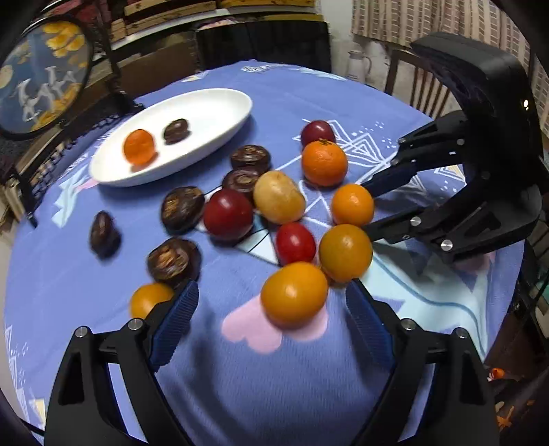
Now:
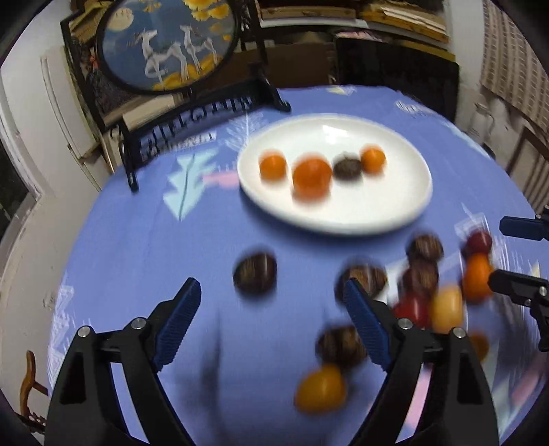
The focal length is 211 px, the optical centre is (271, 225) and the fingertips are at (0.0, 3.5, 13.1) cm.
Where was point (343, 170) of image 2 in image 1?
[171, 131]
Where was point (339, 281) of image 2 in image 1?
[162, 210]
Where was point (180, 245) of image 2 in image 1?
[63, 246]
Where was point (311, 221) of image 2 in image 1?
[141, 176]
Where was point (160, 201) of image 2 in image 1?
[50, 223]
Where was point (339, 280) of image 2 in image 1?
[161, 210]
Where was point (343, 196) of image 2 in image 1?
[172, 150]
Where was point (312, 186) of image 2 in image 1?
[141, 152]
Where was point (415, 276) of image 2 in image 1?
[230, 180]
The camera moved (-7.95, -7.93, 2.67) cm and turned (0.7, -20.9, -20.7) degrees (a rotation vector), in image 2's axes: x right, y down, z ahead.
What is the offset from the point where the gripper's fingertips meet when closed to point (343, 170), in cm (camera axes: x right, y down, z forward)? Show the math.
Match in image 1: (171, 131)
Lens distortion: too large to triangulate
Estimated depth ≈ 23.9 cm
Right of the camera ≈ 8.7 cm
Down from the camera ≈ -6.7 cm
Offset = (right, down, depth) - fingertips = (8.7, -6.7, 23.9) - (0.0, 3.5, 13.1) = (8.7, -10.2, 10.8) cm
Is that point where the fingertips would close? no
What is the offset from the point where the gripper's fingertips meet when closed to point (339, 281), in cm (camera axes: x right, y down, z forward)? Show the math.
Match in image 1: (162, 210)
Lens distortion: too large to triangulate
Estimated depth ≈ 16.5 cm
Right of the camera ≈ 5.7 cm
Down from the camera ≈ 4.7 cm
Offset = (right, down, depth) - fingertips = (5.7, 4.7, 16.5) - (0.0, 3.5, 13.1) = (5.7, 1.2, 3.4) cm
Is that point where the fingertips would close? no
